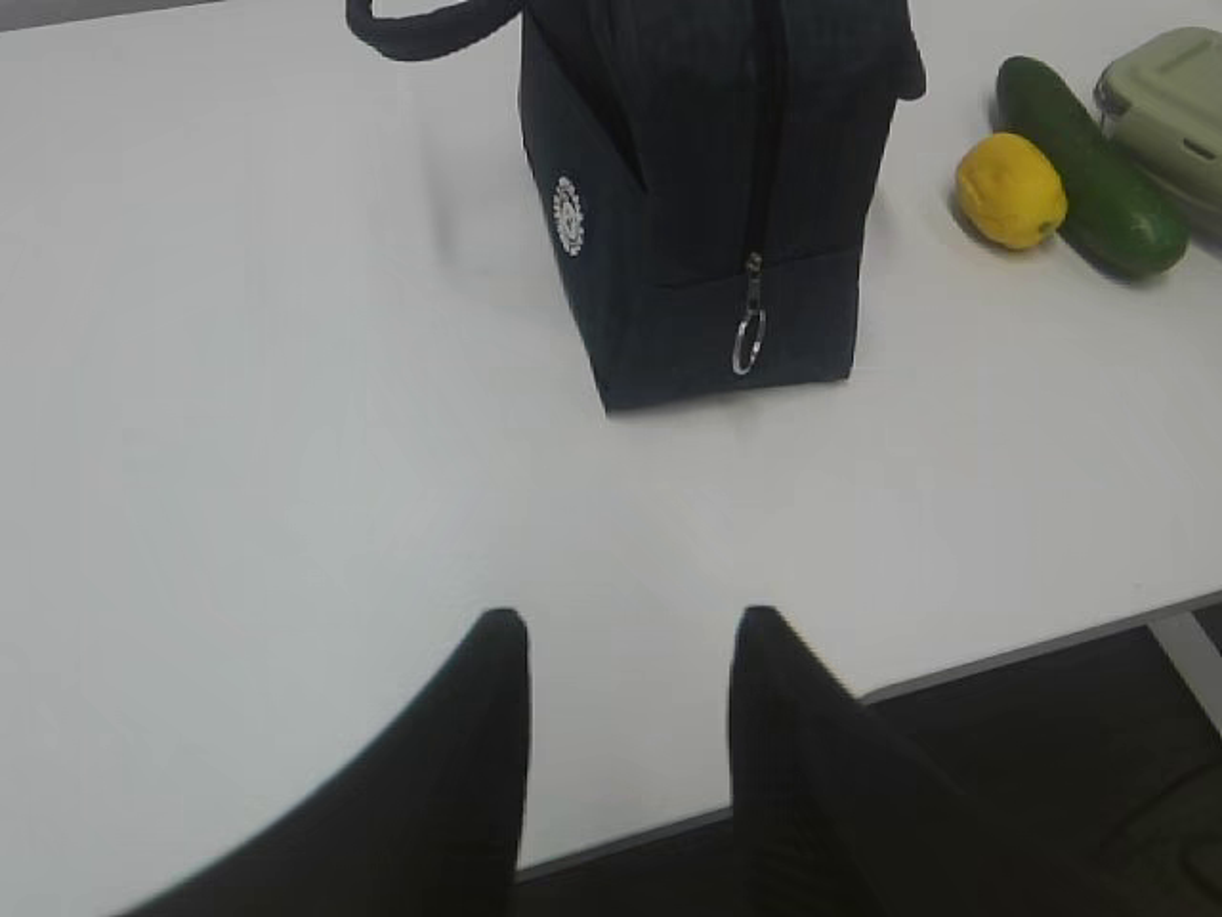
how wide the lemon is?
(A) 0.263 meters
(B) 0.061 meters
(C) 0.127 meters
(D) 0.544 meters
B
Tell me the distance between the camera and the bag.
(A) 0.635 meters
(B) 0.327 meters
B
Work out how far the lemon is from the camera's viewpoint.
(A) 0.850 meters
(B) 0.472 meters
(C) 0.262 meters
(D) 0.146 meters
B
